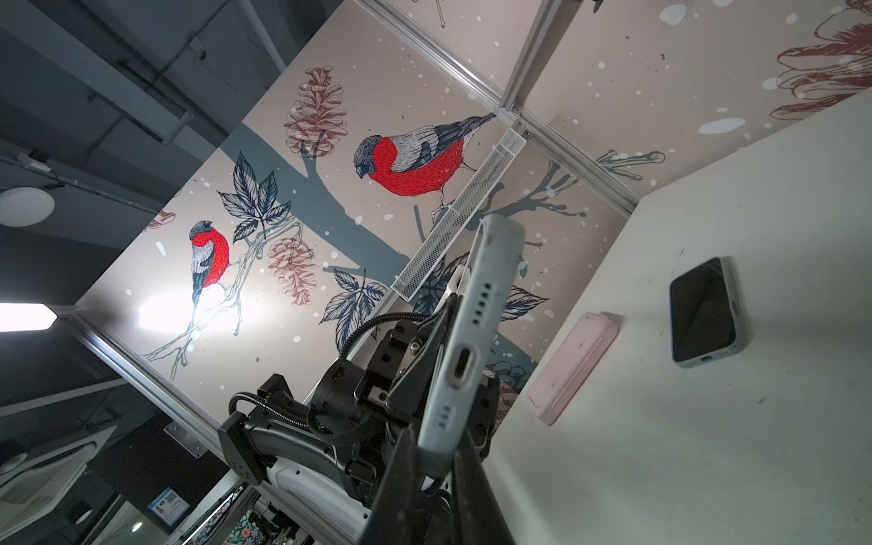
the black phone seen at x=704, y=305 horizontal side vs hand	right
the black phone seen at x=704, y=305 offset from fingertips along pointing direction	27 cm
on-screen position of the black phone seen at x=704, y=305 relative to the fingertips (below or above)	above
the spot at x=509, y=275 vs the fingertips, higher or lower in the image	higher
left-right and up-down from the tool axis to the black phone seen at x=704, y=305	right 34 cm, then down 12 cm
